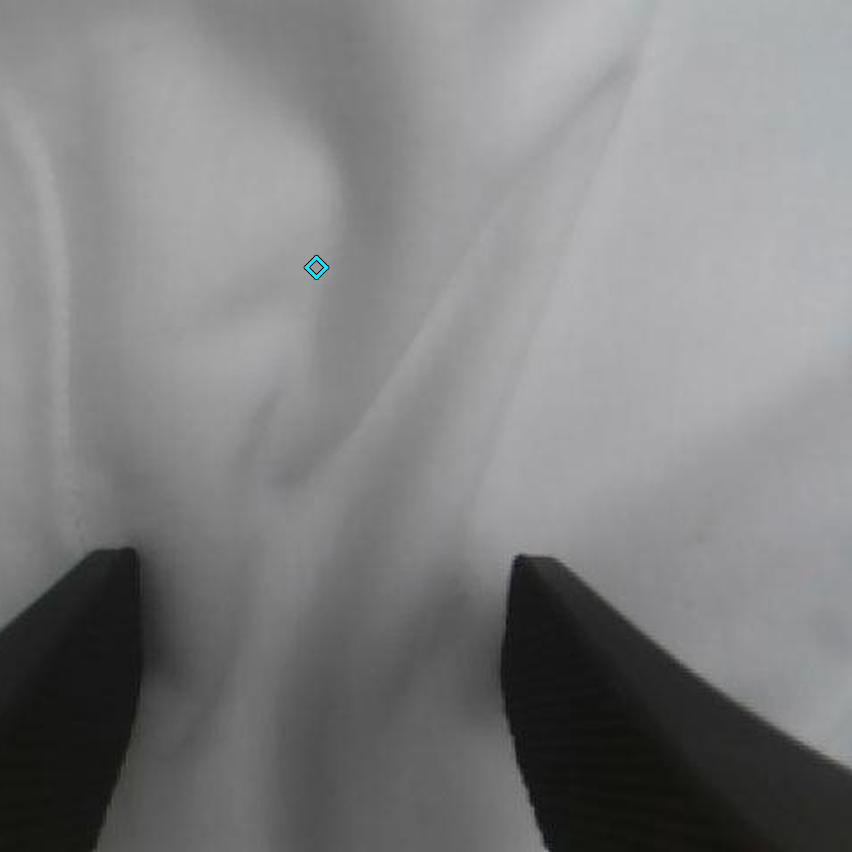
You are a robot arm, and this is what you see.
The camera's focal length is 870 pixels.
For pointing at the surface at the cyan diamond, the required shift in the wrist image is up.
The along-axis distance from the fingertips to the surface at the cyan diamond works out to 16 millimetres.
